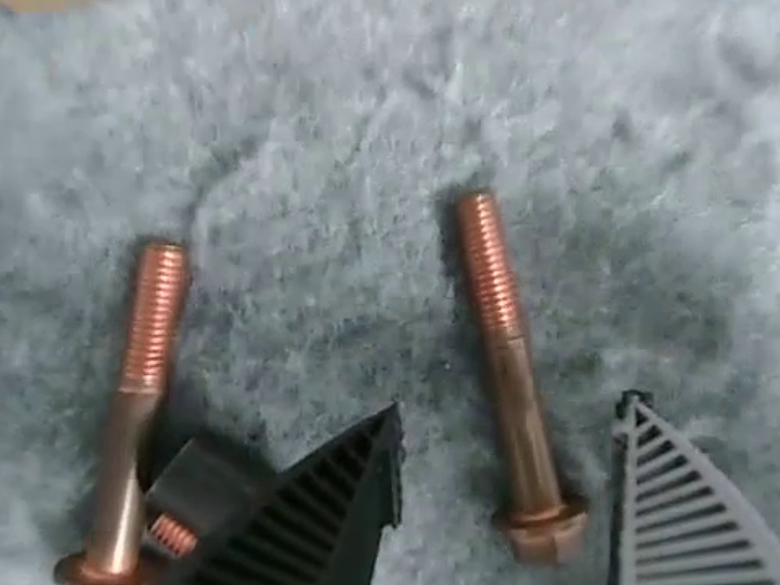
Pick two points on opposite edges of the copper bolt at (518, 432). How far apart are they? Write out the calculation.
Physical span: about 7.0 cm
Endpoints: (456, 222), (557, 562)
Span in the image = sqrt((557 - 456)^2 + (562 - 222)^2) = 355 px
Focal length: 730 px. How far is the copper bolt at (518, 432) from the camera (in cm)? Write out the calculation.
Depth = focal length * physical span / span in the image = 730 * 7.0 / 355 = 14.4 cm
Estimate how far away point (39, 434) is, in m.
0.147
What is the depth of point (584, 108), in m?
0.151
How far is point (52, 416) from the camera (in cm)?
14.7
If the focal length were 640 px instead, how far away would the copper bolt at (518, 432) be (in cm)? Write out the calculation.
Depth = focal length * physical span / span in the image = 640 * 7.0 / 355 = 12.6 cm
